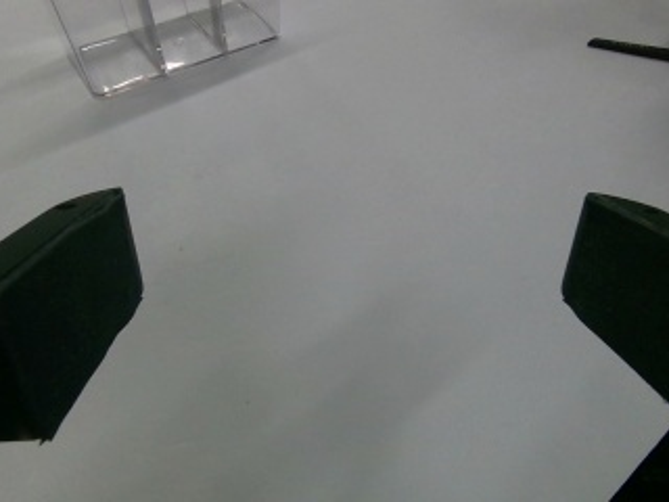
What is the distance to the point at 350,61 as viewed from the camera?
0.295 metres

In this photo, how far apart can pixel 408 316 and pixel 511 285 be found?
0.050 m

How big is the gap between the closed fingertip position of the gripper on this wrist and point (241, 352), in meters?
0.090

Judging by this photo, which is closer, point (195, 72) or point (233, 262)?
point (233, 262)

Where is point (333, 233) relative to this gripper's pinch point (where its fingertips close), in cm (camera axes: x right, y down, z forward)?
(-0.3, -0.4, 10.5)

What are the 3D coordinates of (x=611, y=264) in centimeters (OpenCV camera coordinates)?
(5.0, 0.2, 8.2)

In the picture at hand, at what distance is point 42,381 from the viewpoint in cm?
6.2

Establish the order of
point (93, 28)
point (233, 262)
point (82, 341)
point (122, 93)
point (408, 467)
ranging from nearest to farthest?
point (82, 341) → point (408, 467) → point (233, 262) → point (93, 28) → point (122, 93)

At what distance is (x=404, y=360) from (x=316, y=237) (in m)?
0.069

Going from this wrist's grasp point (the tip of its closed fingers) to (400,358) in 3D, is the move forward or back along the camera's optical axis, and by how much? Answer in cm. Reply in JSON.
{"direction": "forward", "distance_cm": 7.1}

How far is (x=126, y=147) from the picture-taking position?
9.35 inches

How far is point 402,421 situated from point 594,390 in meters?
0.078

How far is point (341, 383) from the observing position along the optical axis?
17.1 centimetres

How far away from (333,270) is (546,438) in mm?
104

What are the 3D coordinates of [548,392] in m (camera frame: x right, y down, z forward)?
(0.082, 0.054, 0.175)

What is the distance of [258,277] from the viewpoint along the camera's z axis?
196 mm

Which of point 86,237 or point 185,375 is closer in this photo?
point 86,237

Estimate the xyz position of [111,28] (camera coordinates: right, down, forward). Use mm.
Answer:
(-117, -117, 235)

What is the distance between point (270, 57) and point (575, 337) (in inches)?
9.38

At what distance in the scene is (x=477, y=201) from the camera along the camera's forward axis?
0.230 metres

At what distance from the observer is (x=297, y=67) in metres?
0.287

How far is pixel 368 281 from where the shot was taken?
7.83 inches

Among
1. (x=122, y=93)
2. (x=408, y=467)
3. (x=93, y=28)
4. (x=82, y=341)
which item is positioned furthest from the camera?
(x=122, y=93)

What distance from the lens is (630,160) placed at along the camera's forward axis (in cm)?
25.5

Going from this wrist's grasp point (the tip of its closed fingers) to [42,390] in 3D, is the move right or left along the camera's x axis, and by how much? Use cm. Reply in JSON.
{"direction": "left", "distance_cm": 4.4}

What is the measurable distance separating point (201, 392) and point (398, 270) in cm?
9.6

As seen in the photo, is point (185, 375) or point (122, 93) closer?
point (185, 375)
